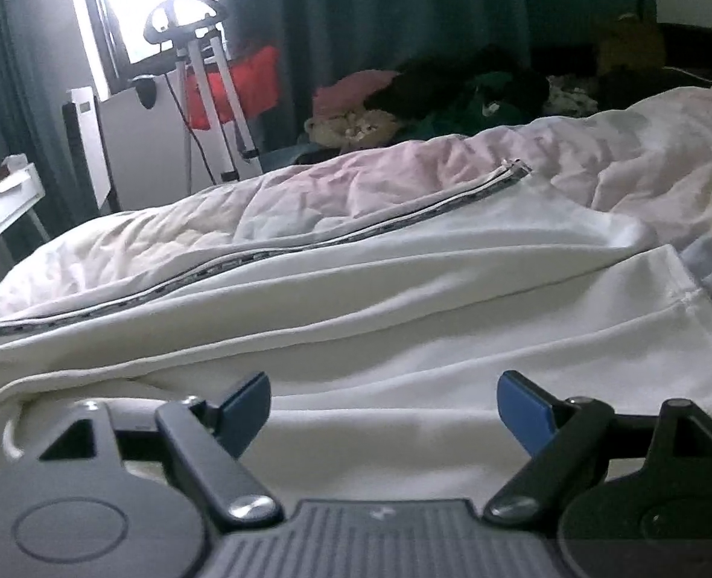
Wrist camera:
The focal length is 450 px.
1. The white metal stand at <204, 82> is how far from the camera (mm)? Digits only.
1066
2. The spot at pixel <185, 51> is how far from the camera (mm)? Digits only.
1006
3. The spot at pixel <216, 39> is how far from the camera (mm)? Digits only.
1051
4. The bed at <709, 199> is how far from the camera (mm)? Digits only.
402
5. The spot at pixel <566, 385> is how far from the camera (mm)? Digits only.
269
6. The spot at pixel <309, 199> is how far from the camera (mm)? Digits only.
617
